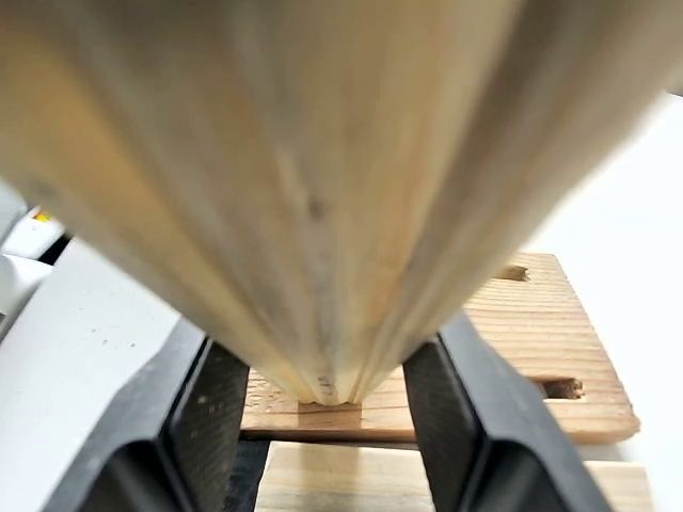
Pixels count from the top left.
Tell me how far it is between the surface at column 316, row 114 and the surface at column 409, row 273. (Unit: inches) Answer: 1.1in
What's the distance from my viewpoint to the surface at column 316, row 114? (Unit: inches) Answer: 1.3in
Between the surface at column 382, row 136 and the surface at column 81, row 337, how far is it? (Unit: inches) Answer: 9.0in
